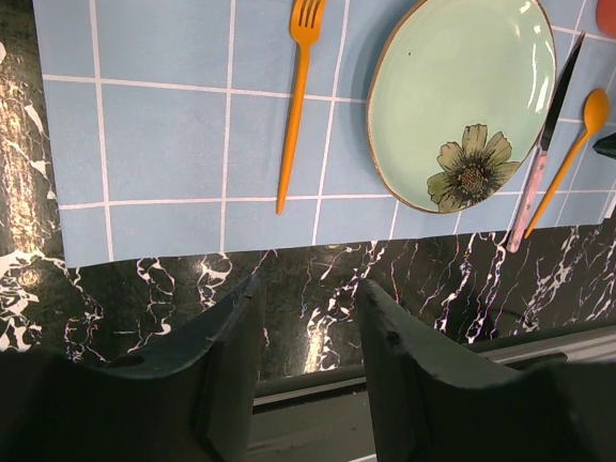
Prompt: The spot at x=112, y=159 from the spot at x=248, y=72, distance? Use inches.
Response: 4.4 inches

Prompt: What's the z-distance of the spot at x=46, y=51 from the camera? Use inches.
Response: 9.7 inches

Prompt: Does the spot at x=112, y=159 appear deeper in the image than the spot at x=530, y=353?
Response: no

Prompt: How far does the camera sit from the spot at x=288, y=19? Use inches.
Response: 11.4 inches

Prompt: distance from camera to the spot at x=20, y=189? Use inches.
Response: 10.7 inches

